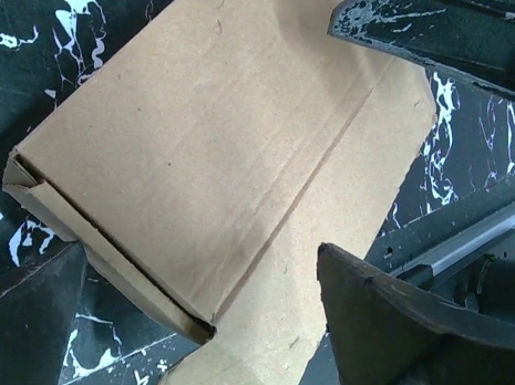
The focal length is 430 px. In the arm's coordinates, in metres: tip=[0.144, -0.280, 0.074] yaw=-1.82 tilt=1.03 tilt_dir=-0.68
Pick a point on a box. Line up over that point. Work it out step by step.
Box: at (224, 173)
Where the gripper would land: (190, 252)
Error right in the image ~ 0.015 m
Error up in the image ~ 0.029 m
Image right, in the arm's axes = (cos(yaw), sin(yaw)) = (cos(-1.82), sin(-1.82)) = (-0.247, -0.969)
Image up, in the arm's axes = (-sin(yaw), cos(yaw)) = (0.969, -0.247)
Move = error right * image right + error up * image up = 0.015 * (-0.247, -0.969) + 0.029 * (0.969, -0.247) = (0.024, -0.022) m
New position = tip + move = (0.144, -0.280) + (0.024, -0.022) = (0.168, -0.302) m
Length of the move = sqrt(0.024**2 + (-0.022)**2) = 0.033 m
Lined up to begin with (within 0.02 m)? 0.033 >= 0.02, so no
